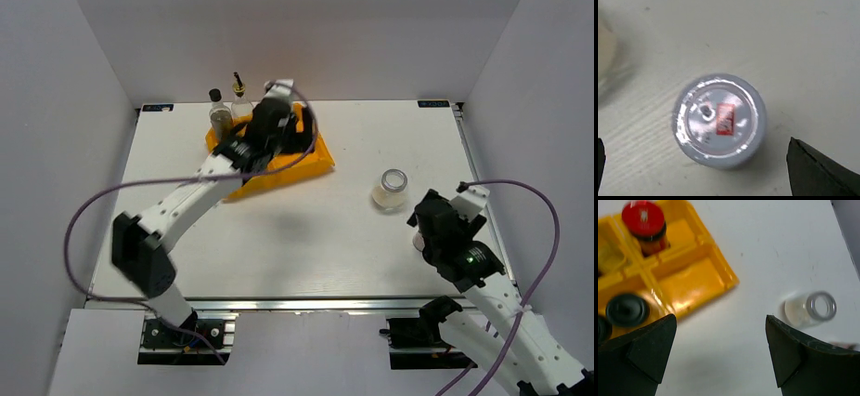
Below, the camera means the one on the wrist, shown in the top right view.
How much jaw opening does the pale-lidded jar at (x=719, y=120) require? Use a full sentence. To fit around the pale-lidded jar at (x=719, y=120), the fingers should spread 61 mm.
